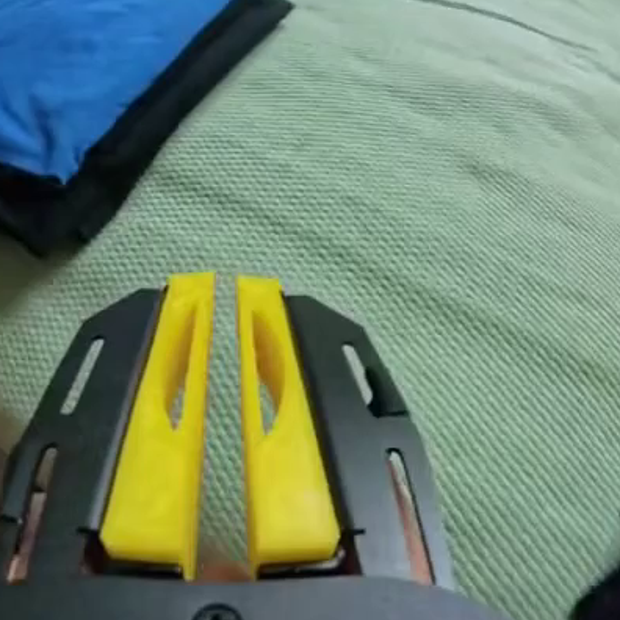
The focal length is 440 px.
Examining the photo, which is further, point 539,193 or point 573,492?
point 539,193

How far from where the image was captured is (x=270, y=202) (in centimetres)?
35.8

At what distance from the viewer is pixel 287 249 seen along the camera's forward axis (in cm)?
34.1

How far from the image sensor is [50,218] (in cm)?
29.1

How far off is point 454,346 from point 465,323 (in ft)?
0.07

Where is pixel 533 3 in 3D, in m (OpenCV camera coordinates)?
(0.451, -0.564, 0.663)

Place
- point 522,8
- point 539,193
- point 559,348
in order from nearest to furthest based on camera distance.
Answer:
point 559,348 < point 539,193 < point 522,8

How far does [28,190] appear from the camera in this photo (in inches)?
11.30

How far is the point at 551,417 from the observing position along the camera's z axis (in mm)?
302

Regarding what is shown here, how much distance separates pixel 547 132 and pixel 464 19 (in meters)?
0.25

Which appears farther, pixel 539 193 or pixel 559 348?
pixel 539 193

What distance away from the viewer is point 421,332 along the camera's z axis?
1.056ft

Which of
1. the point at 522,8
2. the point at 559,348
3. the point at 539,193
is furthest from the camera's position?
the point at 522,8

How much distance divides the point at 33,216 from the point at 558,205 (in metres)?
0.47

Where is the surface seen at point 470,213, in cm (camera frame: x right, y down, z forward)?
(14.6, -8.4, 37.7)

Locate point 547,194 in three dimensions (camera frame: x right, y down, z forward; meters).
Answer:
(0.240, -0.110, 0.400)

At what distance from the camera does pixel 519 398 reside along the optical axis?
30.7 cm

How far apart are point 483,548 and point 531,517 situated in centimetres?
4.2

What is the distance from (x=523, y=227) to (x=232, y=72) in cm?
33.5

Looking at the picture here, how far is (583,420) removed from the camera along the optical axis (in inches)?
11.91

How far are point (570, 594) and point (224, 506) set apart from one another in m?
0.25

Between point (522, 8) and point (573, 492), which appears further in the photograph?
point (522, 8)

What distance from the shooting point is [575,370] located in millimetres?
319
